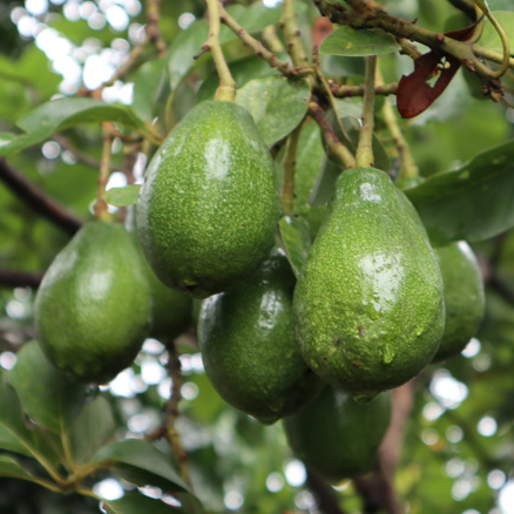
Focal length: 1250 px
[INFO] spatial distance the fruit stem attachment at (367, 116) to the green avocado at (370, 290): 9.8 centimeters.
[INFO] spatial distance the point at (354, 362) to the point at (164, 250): 10.4 centimeters.
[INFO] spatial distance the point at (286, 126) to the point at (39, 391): 23.4 centimeters.
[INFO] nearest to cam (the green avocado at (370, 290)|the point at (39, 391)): The green avocado at (370, 290).
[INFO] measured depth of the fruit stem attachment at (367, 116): 61.1 centimeters.
